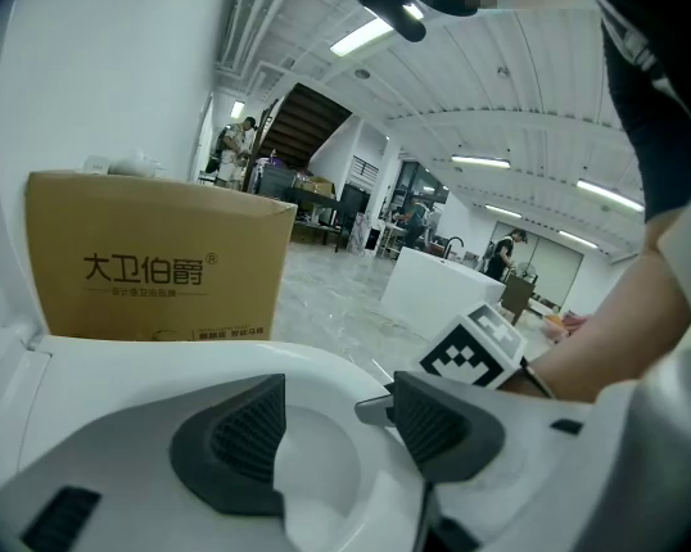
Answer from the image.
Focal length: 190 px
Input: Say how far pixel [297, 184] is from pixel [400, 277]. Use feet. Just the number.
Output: 8.5
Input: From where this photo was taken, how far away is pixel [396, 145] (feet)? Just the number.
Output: 12.6
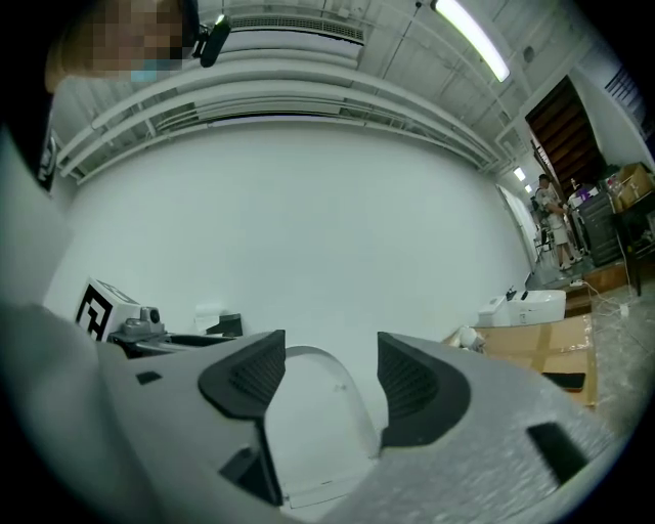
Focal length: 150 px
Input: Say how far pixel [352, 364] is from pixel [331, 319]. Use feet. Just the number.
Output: 0.8
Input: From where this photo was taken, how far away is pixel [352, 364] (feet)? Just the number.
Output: 2.1
